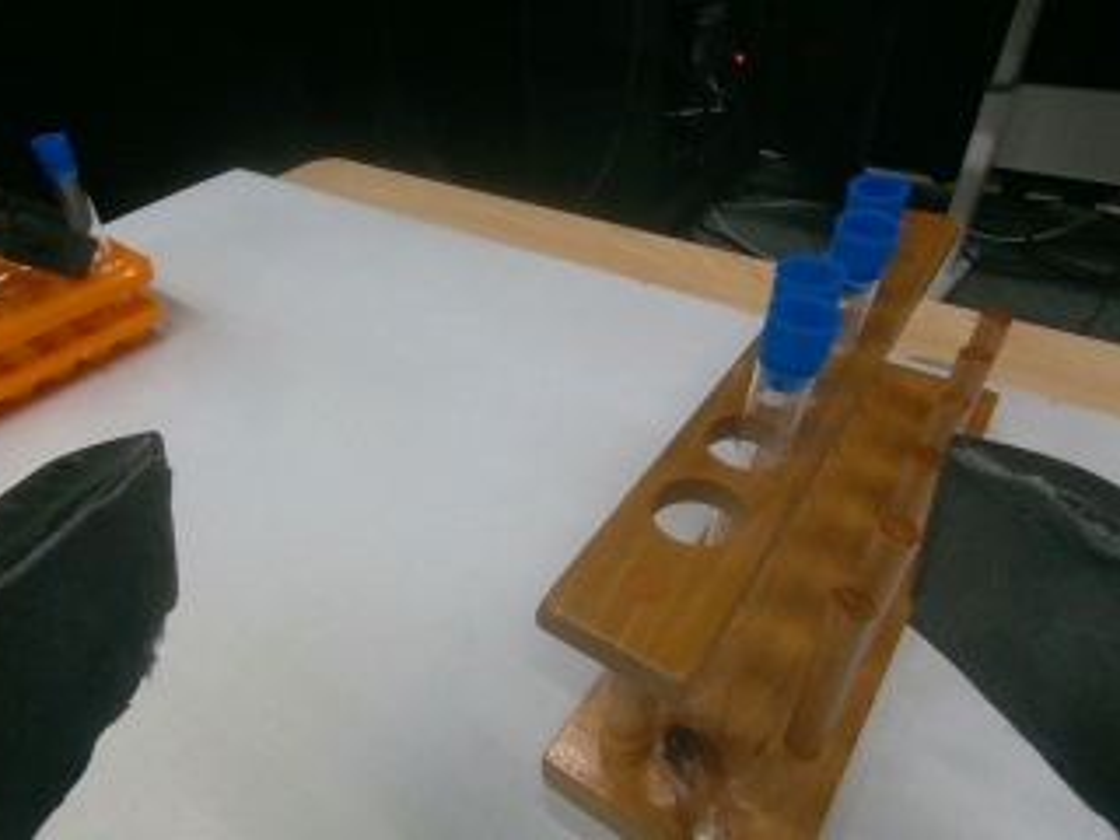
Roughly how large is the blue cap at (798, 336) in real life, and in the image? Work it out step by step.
Actual span ~ 2.2 cm
Opposite edges: (786, 388), (808, 300)
Apparent span = sqrt((808 - 786)**2 + (388 - 300)**2) = 91 px
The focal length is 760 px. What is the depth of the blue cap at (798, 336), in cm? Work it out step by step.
Depth = focal length * actual span / apparent span = 760 * 2.2 / 91 = 18.4 cm
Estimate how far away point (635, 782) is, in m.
0.202
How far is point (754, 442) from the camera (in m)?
0.197
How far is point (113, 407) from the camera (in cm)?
39.1
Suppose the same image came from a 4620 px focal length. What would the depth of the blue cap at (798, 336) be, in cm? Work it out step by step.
Depth = focal length * actual span / apparent span = 4620 * 2.2 / 91 = 111.7 cm
